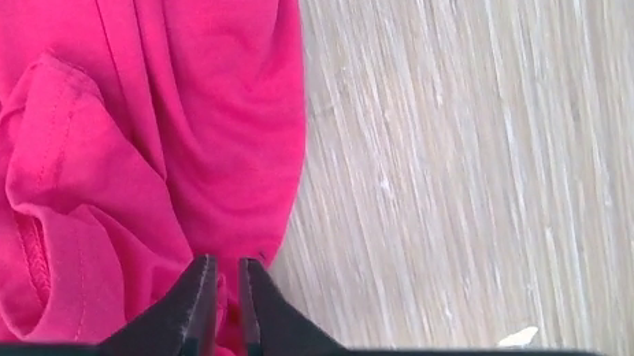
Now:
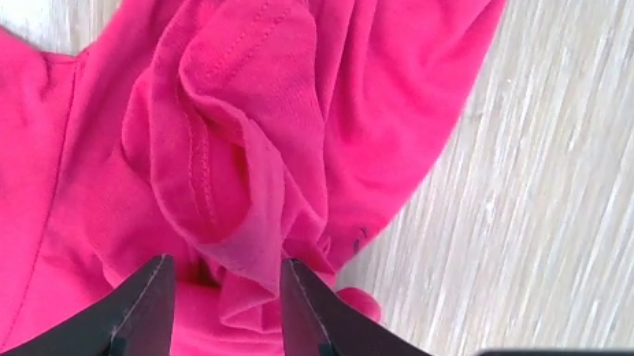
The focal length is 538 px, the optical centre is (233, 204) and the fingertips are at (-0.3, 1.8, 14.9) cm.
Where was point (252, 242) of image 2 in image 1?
[61, 321]
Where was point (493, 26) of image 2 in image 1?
[297, 31]
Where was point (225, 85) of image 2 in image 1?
[57, 182]
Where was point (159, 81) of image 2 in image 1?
out of view
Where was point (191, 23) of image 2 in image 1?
[6, 145]
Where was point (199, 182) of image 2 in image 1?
[38, 278]
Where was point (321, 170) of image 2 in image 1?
[172, 220]
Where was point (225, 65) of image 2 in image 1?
[48, 166]
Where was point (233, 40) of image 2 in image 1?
[44, 145]
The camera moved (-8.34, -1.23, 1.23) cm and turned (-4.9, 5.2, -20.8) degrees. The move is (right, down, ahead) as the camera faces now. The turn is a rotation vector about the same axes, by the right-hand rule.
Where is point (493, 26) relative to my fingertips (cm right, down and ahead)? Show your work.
In image 1: (297, 31)
Lens distortion: small
Without the rotation = (297, 31) rotated by (4.9, -5.2, 20.8) degrees = (317, 8)
Parallax in x = 317 − 493 = -176 px
Pixels from centre = 317 − 233 = 84 px
Depth = (focal length × move right − pixels from centre × move ahead) ÷ parallax = (538 × (-8.34) − 84 × 1.23) ÷ (-176) = (-4486.92 − 103.32) ÷ (-176) = -4590.24 ÷ (-176) = 26.1 cm
Right of the camera ≈ 12.8 cm
Down from the camera ≈ -8.7 cm
From the fingertips = (right, down, depth) − fingertips = (12.8, -8.7, 26.1) − (-0.3, 1.8, 14.9) = (13.1, -10.5, 11.2) cm
Would the fingertips close on that exact spot? no
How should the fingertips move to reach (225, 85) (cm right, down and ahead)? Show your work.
In image 1: (57, 182)
Lens distortion: small
Without the rotation = (57, 182) rotated by (4.9, -5.2, 20.8) degrees = (29, 62)
Parallax in x = 29 − 225 = -196 px
Pixels from centre = 29 − 233 = -204 px
Depth = (focal length × move right − pixels from centre × move ahead) ÷ parallax = (538 × (-8.34) − (-204) × 1.23) ÷ (-196) = (-4486.92 − (-250.92)) ÷ (-196) = -4236 ÷ (-196) = 21.6 cm
Right of the camera = (x − centre x) × depth ÷ focal length = (225 − 233) × 21.6 ÷ 538 = -0.3 cm
Down from the camera = (y − centre y) × depth ÷ focal length = (85 − 204) × 21.6 ÷ 538 = -4.8 cm
From the fingertips = (right, down, depth) − fingertips = (-0.3, -4.8, 21.6) − (-0.3, 1.8, 14.9) = (0.0, -6.6, 6.7) cm
Would the fingertips close on that exact spot? no
